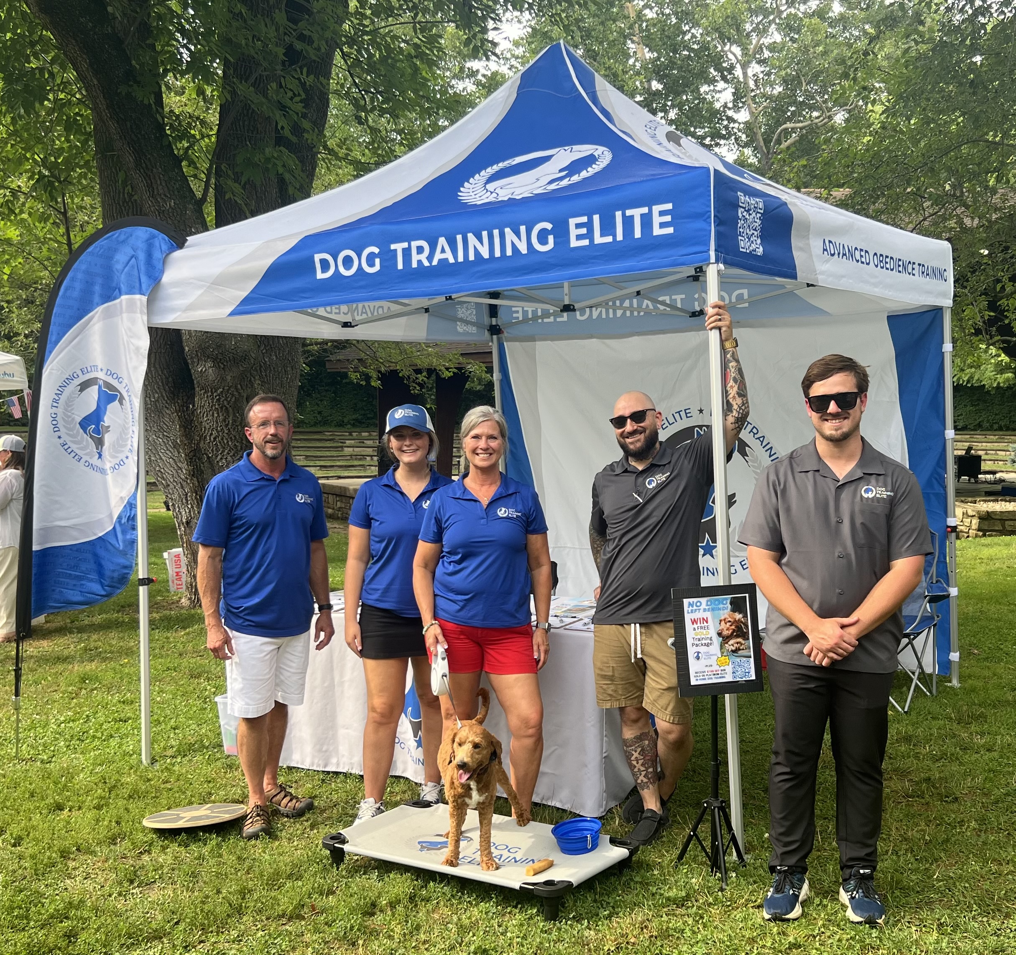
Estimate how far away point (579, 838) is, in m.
3.41
